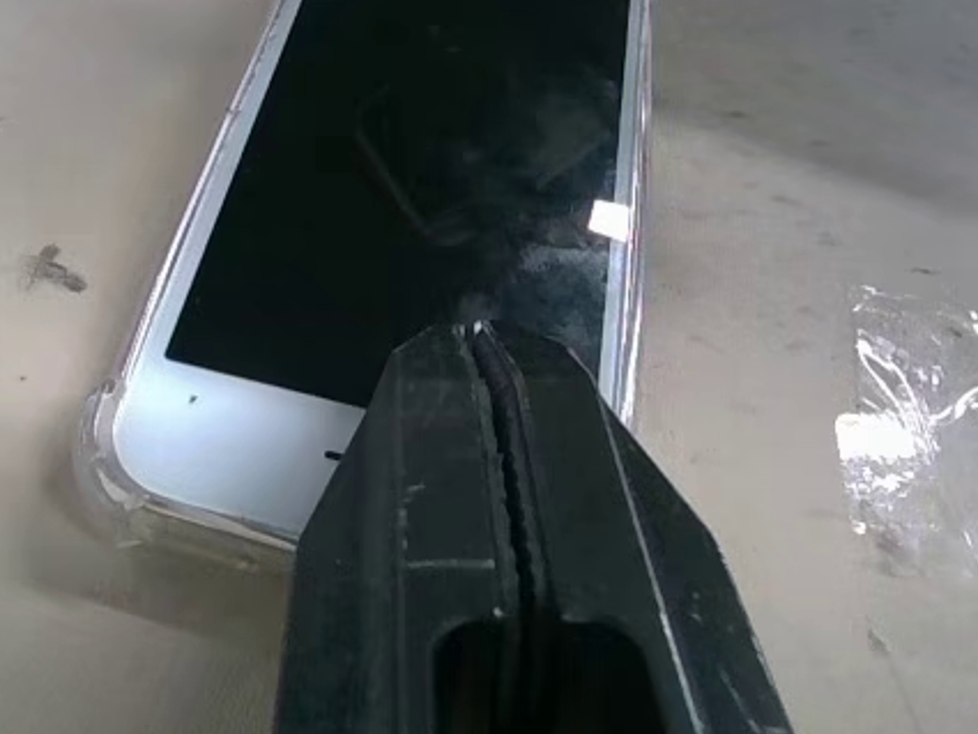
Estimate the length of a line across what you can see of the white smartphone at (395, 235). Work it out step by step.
Actual span ≈ 5.7 cm
Endpoints: (196, 192), (639, 288)
Span in pixels = √((639 - 196)² + (288 - 192)²) = 453 px
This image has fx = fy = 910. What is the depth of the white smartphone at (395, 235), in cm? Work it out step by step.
Distance = focal length · actual span / span in pixels = 910 · 5.7 / 453 = 11.5 cm
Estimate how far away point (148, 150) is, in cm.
12.2
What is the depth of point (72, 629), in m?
0.087
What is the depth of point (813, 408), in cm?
11.5
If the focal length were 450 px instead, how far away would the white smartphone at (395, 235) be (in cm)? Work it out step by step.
Distance = focal length · actual span / span in pixels = 450 · 5.7 / 453 = 5.7 cm
